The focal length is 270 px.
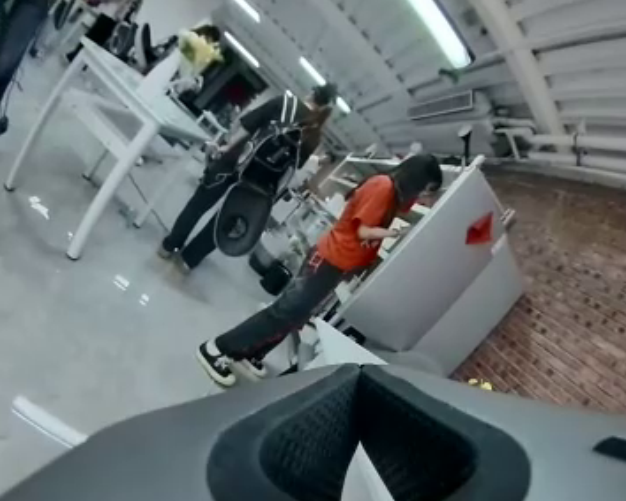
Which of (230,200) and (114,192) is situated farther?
(230,200)

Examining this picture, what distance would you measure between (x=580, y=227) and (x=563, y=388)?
45.50 inches

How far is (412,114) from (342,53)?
1645 millimetres

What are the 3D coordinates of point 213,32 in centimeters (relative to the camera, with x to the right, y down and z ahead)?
(-115.5, -228.8, 233.6)

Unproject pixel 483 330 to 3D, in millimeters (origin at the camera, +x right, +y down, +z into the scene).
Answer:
(1054, 522, 1446)

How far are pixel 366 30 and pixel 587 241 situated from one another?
10.911ft

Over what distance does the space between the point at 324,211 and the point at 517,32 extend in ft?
8.912

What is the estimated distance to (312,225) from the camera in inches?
122.39

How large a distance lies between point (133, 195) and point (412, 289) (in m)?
2.181

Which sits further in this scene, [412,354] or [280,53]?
[280,53]

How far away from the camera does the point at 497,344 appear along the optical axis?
1.433 m

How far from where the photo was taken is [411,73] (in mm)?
2800

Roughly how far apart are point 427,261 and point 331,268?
449 mm

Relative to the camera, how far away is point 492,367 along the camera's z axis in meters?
1.373

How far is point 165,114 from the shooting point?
3.558ft

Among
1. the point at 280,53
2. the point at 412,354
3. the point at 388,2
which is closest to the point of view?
the point at 412,354

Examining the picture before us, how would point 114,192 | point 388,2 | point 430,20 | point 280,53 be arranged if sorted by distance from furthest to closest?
point 280,53 → point 388,2 → point 430,20 → point 114,192

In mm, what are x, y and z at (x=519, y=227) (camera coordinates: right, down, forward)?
(1671, -172, 1790)

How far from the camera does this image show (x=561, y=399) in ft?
3.163

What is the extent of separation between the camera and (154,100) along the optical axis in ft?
3.560

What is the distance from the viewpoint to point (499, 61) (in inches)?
65.26

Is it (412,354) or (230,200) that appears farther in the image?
(230,200)

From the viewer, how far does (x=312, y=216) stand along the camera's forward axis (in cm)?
337.5
